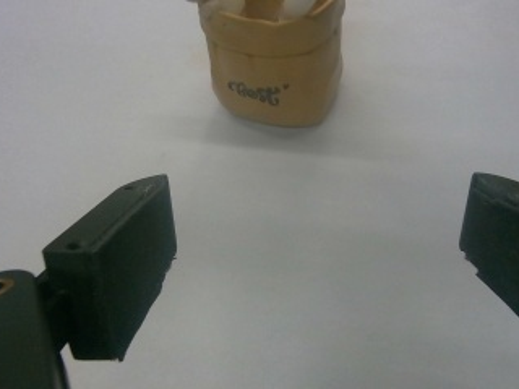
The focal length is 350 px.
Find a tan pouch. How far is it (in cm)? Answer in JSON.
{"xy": [274, 59], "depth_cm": 18.0}
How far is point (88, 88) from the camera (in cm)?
27.4
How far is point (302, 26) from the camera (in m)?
0.167
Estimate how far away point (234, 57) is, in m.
0.188
